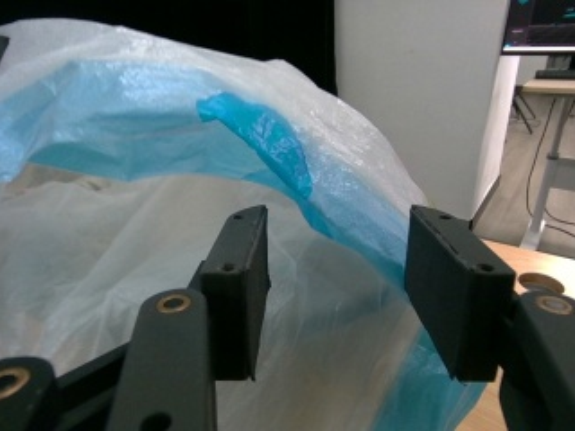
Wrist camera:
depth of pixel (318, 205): 0.3 ft
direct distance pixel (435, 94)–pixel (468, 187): 1.5 ft
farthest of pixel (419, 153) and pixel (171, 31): Pixel (419, 153)
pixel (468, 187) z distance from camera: 5.9 ft
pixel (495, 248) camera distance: 1.8 ft
